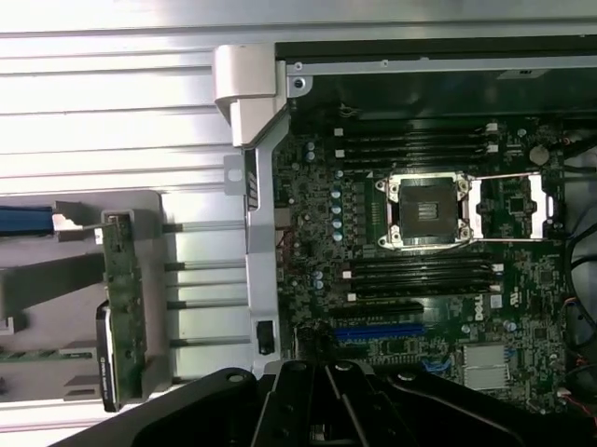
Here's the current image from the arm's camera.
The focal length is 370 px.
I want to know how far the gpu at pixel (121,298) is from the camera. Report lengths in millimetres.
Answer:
309 mm
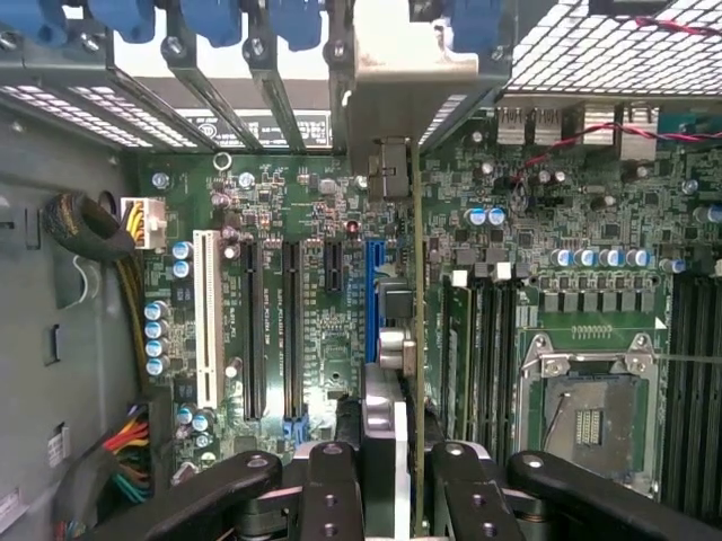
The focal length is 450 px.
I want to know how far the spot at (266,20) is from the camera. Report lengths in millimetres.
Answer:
105 mm
